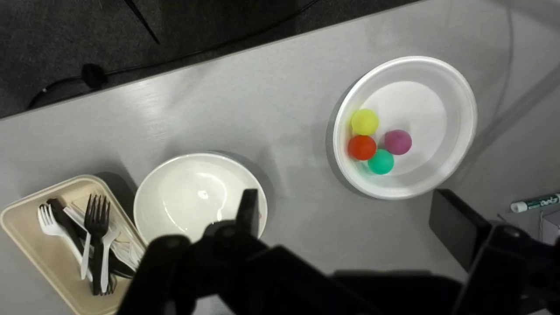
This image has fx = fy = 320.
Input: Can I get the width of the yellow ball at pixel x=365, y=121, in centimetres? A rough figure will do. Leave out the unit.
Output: 4
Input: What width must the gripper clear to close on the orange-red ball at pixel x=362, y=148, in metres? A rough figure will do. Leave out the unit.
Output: 0.04
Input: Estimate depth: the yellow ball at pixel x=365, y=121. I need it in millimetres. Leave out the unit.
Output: 462
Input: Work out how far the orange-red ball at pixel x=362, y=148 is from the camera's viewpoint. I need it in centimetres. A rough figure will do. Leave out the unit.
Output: 46
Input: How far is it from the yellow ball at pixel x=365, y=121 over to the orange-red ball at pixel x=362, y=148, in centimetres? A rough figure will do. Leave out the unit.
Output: 4
